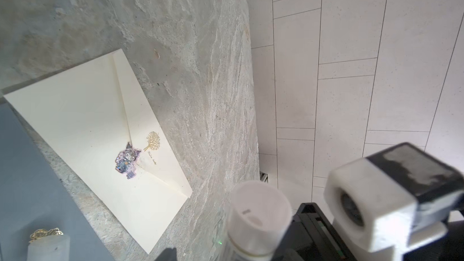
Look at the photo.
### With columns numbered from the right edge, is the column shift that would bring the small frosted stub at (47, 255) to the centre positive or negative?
negative

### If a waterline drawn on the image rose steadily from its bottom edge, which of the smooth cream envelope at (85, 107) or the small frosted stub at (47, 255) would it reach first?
the small frosted stub

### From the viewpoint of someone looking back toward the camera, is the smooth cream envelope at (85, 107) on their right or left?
right

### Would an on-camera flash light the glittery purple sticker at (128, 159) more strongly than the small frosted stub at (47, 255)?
no

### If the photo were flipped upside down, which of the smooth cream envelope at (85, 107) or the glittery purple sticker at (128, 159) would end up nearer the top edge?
the glittery purple sticker

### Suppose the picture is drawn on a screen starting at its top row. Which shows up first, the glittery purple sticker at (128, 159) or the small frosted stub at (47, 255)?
the glittery purple sticker

